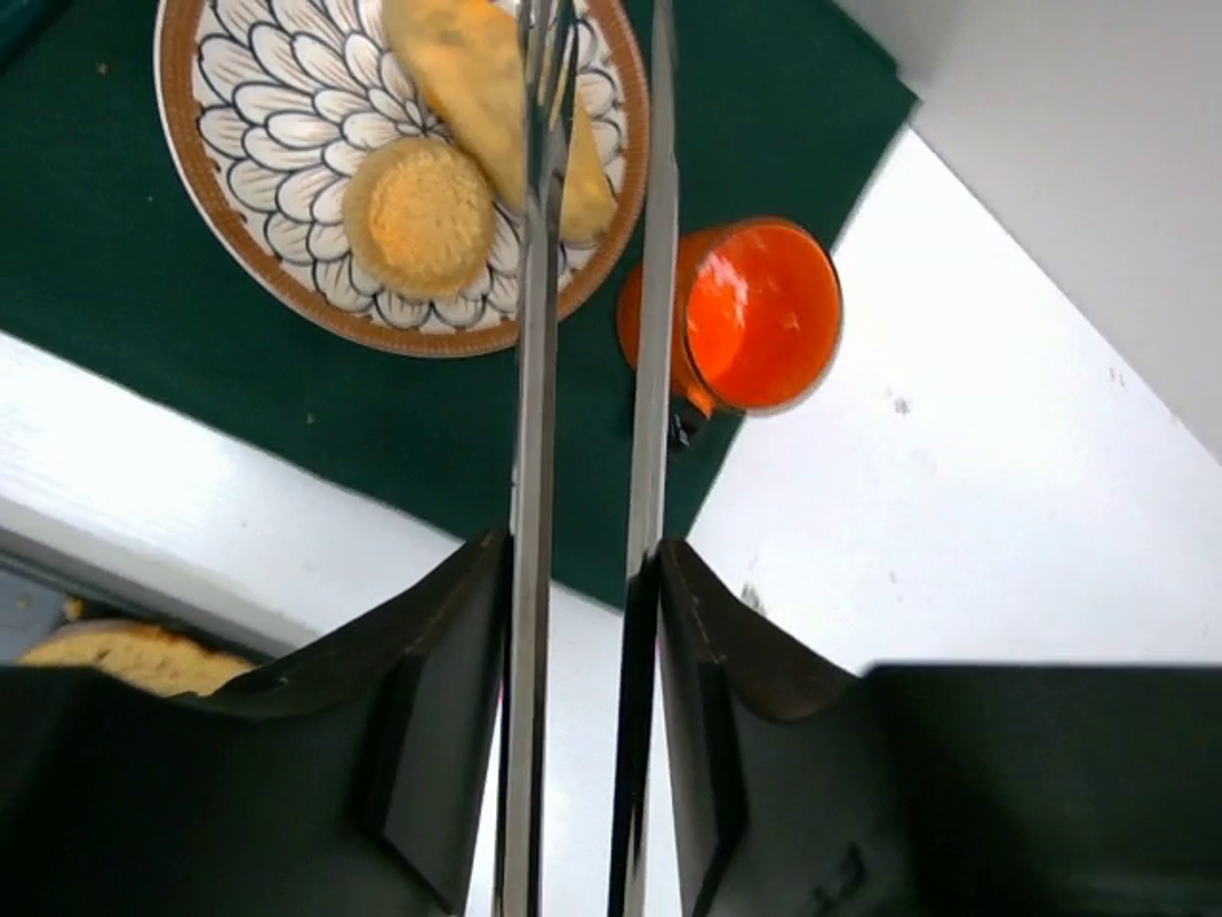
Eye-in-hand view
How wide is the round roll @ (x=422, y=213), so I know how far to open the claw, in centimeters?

6.5 cm

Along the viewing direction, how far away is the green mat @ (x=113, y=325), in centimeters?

31.3 cm

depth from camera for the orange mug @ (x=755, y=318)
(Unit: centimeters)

41.3 cm

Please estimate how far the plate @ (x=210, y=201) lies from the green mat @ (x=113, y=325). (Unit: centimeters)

7.3 cm

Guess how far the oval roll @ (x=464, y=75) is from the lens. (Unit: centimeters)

30.8 cm

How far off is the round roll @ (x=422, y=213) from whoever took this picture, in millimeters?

309 mm

